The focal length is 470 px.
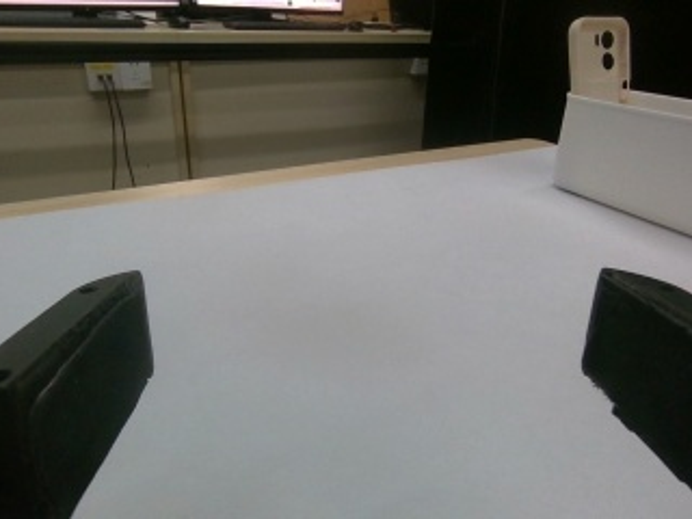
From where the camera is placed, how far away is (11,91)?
1157 millimetres

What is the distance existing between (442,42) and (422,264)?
4.186 ft

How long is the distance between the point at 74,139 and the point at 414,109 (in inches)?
48.78

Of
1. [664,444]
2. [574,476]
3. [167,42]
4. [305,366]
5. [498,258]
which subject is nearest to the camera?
[664,444]

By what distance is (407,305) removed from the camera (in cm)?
30.0

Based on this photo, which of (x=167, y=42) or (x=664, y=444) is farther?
(x=167, y=42)

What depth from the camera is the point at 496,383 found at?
0.243 metres

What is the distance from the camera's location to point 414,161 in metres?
0.617

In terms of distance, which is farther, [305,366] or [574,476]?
[305,366]

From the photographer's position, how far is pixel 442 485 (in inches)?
7.49

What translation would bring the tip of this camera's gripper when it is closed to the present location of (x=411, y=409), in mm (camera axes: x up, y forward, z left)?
(-64, 111, -28)

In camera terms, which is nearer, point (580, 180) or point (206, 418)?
point (206, 418)

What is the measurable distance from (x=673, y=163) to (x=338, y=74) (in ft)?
4.638

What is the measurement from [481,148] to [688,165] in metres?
0.322

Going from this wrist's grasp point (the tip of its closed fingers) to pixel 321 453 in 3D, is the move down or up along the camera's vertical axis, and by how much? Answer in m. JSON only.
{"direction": "down", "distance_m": 0.075}

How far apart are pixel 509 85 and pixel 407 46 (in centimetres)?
38.1

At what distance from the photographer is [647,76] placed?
1111 mm

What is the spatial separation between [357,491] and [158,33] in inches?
54.57

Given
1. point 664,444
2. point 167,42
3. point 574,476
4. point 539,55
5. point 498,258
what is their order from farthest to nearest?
1. point 539,55
2. point 167,42
3. point 498,258
4. point 574,476
5. point 664,444

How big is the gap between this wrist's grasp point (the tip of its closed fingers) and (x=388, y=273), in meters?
0.221

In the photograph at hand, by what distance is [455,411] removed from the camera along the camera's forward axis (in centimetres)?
22.5

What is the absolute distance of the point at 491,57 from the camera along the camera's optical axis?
58.12 inches

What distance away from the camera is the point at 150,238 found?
351mm

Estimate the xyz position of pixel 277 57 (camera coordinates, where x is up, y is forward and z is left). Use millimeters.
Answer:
(634, 1460, 215)

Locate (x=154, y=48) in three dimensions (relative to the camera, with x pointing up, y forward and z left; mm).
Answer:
(579, 1256, 526)

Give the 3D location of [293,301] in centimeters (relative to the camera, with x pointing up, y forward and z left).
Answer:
(-2.6, 29.4, 3.4)

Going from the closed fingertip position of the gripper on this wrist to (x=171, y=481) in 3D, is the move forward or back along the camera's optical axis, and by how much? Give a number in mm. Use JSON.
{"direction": "forward", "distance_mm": 67}
